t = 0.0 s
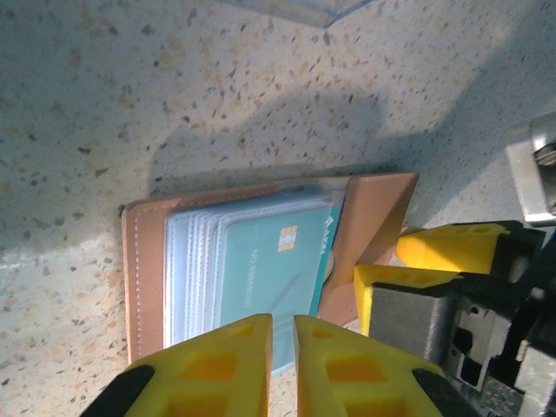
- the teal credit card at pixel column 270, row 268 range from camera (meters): 0.135
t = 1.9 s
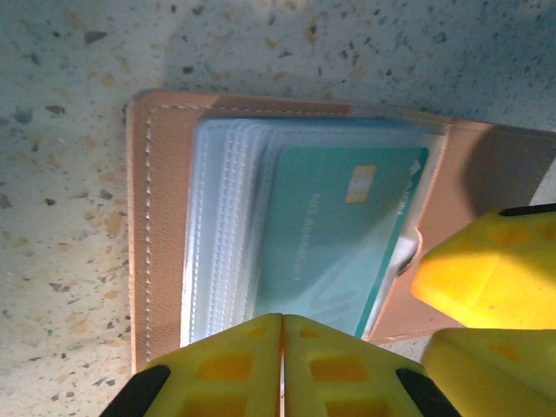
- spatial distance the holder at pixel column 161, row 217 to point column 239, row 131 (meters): 0.025
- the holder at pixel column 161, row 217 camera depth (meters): 0.074
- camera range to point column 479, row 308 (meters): 0.105
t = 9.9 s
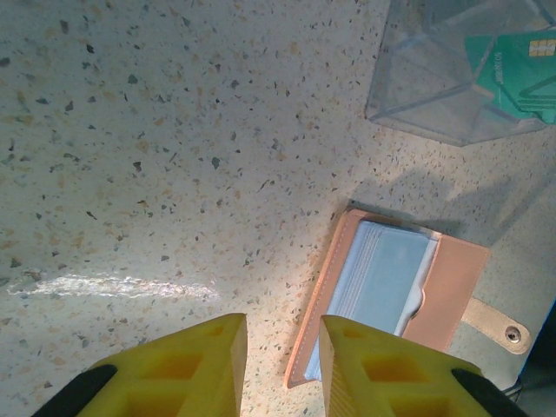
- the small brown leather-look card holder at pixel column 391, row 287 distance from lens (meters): 0.199
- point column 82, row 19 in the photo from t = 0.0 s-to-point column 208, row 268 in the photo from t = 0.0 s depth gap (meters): 0.038
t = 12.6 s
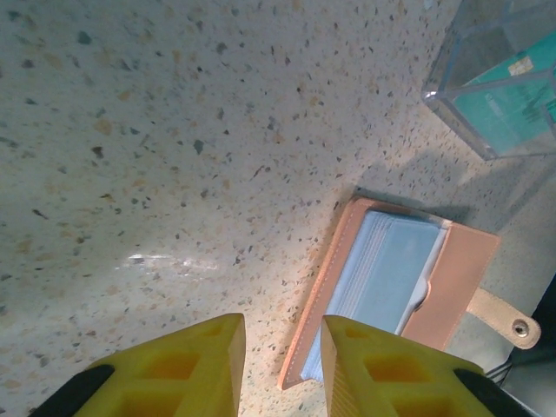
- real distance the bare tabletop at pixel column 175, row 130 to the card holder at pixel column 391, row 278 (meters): 0.135
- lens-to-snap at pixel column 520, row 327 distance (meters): 0.226
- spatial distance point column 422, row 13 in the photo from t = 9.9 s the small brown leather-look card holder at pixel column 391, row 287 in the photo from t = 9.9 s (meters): 0.148
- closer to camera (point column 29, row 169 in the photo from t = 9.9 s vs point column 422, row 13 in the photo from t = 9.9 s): point column 29, row 169 in the photo from t = 9.9 s
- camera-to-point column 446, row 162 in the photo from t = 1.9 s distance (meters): 0.118
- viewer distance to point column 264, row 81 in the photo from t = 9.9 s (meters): 0.128
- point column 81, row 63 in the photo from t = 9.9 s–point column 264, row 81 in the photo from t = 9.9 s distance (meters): 0.061
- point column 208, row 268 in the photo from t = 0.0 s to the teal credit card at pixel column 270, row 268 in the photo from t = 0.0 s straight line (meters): 0.026
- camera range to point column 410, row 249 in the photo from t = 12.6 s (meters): 0.180
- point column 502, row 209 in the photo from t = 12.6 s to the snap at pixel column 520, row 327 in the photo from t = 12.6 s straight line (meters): 0.110
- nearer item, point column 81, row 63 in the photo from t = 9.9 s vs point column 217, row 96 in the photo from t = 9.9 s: point column 81, row 63 in the photo from t = 9.9 s
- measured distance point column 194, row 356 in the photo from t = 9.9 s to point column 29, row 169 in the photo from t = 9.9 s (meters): 0.070
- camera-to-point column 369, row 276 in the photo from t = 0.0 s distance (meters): 0.175
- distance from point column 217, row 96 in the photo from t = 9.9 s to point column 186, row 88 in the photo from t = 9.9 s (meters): 0.012
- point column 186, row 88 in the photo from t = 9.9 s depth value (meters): 0.111
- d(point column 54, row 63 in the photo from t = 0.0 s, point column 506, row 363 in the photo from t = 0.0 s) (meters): 0.172
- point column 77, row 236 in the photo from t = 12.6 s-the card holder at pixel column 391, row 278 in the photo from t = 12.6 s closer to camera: point column 77, row 236 in the photo from t = 12.6 s
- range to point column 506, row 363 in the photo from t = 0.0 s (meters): 0.123
